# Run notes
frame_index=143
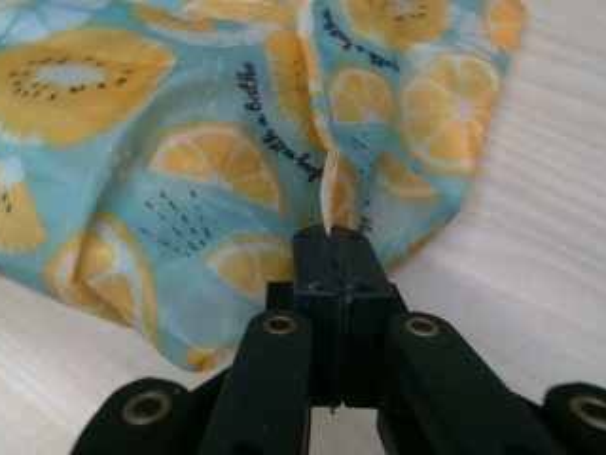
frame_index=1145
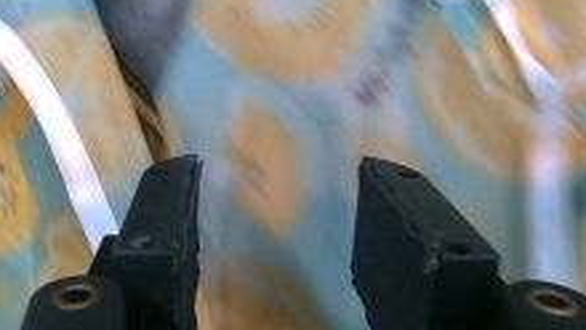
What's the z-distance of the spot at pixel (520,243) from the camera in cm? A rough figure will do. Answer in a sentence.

Along the camera's viewing axis, the spot at pixel (520,243) is 20 cm out.

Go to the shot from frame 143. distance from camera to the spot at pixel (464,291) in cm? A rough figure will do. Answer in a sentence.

Relative to the camera, the spot at pixel (464,291) sits at a depth of 15 cm.

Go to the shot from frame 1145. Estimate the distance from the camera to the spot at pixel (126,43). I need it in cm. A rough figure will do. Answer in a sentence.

The camera sees the spot at pixel (126,43) at a depth of 18 cm.

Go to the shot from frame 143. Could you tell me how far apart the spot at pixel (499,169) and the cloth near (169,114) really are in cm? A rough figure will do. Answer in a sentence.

The straight-line distance between the spot at pixel (499,169) and the cloth near (169,114) is 13 cm.

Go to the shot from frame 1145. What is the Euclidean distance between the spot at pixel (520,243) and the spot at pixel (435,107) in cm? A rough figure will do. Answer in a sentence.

The 3D distance between the spot at pixel (520,243) and the spot at pixel (435,107) comes to 5 cm.

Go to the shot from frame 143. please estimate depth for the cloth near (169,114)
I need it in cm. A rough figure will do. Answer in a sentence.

Measured from the camera, the cloth near (169,114) is 13 cm away.

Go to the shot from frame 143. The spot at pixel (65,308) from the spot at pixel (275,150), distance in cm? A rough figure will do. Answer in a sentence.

Taking depth into account, the spot at pixel (65,308) and the spot at pixel (275,150) are 10 cm apart.

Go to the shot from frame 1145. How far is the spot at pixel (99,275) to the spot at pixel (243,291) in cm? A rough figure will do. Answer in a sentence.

The segment joining the spot at pixel (99,275) and the spot at pixel (243,291) has a length of 10 cm.

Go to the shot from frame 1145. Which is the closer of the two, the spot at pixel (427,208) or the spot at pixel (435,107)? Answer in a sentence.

Weighing the spot at pixel (427,208) against the spot at pixel (435,107) for camera distance, the nearer is the spot at pixel (427,208).

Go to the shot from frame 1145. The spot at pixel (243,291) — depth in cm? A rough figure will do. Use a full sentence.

The camera's distance to the spot at pixel (243,291) comes out to 17 cm.

